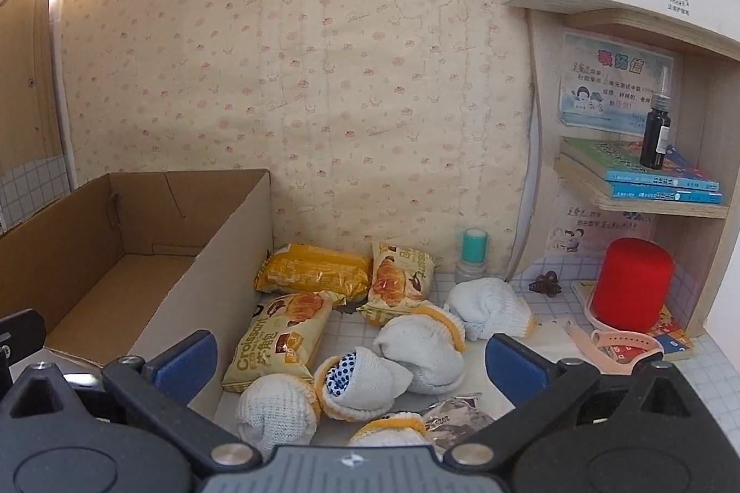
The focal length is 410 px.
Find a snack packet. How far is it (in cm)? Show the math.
Pixel: (403, 272)
Edge pixels: (372, 282), (427, 294)
Size in pixels = √((427 - 372)² + (294 - 282)²) = 56 px
Actual size ≈ 5.4 cm
Depth = focal length × actual size / size in pixels = 410 × 5.4 / 56 = 39.5 cm
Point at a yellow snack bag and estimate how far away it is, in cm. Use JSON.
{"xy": [281, 339], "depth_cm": 30.3}
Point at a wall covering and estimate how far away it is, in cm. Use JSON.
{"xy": [379, 85], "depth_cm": 38.9}
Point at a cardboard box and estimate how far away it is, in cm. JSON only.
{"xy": [138, 260], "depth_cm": 48.6}
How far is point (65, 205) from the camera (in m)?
0.377
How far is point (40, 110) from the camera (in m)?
0.397
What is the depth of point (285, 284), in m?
0.410
